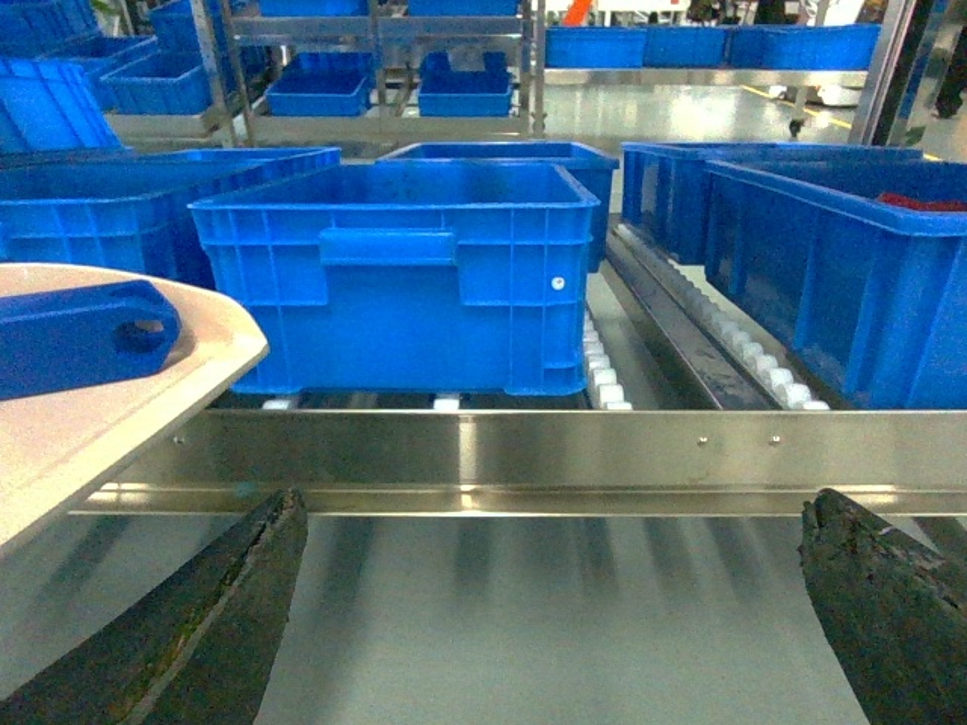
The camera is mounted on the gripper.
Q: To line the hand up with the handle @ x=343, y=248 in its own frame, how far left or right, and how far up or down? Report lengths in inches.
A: The alignment correction needed for the handle @ x=343, y=248 in the gripper's frame is 5.1 inches to the left and 3.0 inches down.
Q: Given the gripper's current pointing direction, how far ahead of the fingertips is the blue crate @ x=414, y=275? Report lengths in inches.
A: It's 14.6 inches.
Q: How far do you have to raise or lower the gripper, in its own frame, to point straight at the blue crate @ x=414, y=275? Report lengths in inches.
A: The gripper should go 3.9 inches down.
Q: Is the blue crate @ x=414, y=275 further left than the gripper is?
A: yes
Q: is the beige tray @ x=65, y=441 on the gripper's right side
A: no
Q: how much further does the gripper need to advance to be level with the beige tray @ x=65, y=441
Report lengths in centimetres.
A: That'd be 13.2 centimetres.
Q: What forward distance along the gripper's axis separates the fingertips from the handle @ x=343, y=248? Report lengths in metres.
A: 0.362 metres ahead.
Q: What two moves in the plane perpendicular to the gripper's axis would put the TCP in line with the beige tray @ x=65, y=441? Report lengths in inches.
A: Move 7.8 inches to the left and 3.4 inches down.
